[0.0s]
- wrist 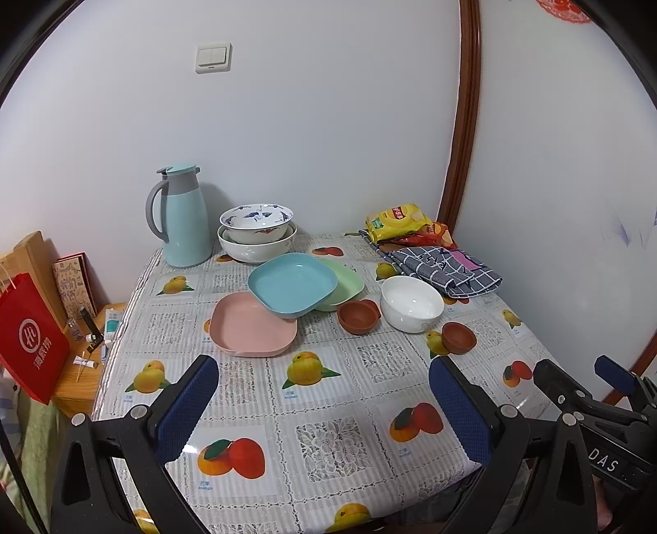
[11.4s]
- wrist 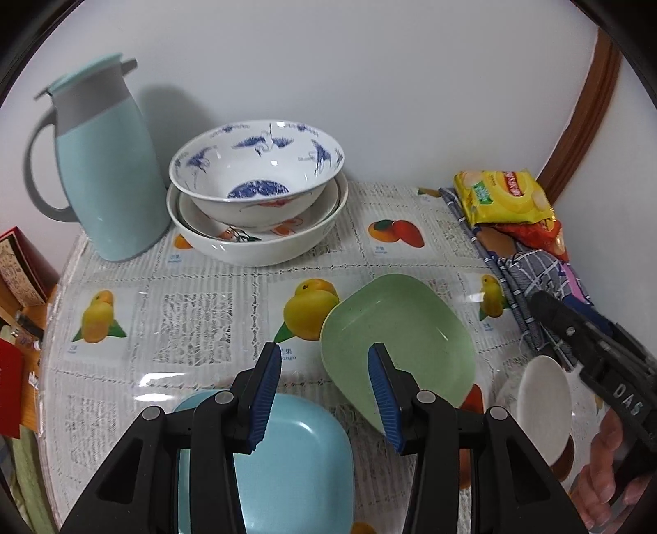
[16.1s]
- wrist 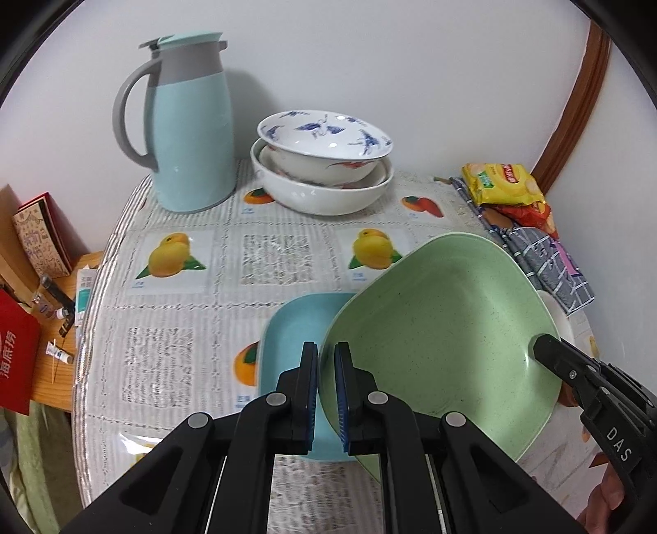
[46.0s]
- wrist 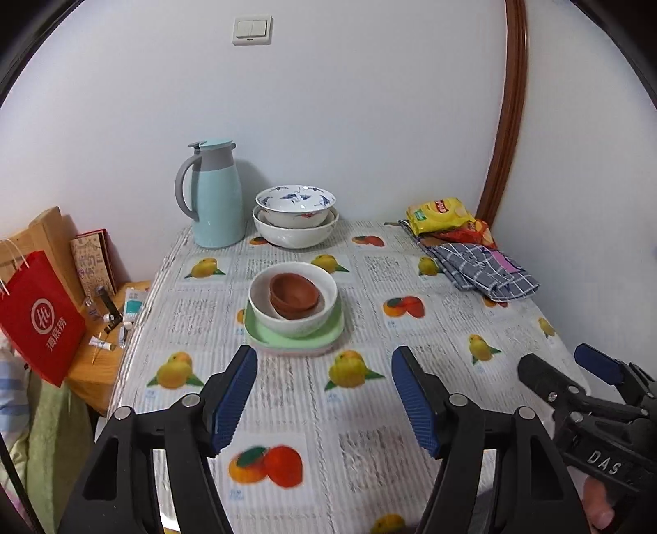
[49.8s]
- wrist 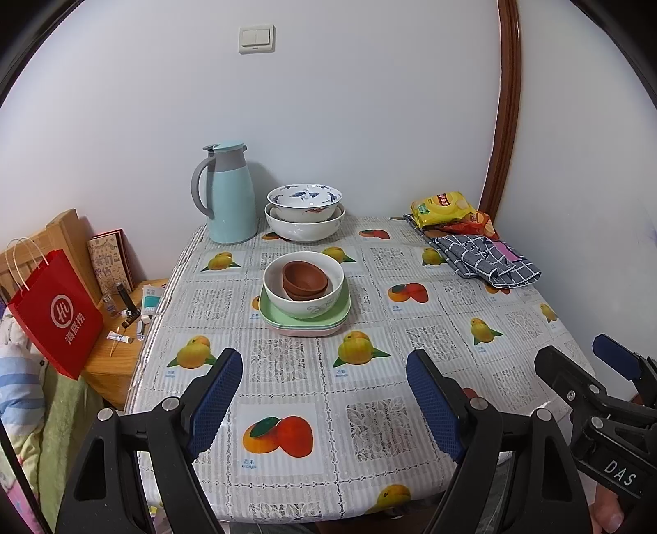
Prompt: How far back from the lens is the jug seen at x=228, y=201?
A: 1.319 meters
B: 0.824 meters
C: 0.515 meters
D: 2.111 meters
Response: C

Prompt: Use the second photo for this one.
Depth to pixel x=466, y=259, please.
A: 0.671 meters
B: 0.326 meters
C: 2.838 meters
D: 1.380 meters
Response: B

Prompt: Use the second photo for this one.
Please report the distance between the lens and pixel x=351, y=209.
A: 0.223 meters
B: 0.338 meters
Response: B

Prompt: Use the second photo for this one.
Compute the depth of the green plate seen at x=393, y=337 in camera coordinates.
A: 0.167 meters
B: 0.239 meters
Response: B

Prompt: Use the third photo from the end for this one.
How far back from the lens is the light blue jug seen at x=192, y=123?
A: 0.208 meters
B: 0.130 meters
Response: A

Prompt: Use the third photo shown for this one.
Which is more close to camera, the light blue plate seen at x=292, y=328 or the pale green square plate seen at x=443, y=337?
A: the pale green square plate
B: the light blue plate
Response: A

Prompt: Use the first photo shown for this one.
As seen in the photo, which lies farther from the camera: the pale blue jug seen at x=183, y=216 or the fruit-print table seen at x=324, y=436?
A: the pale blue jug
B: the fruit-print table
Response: A

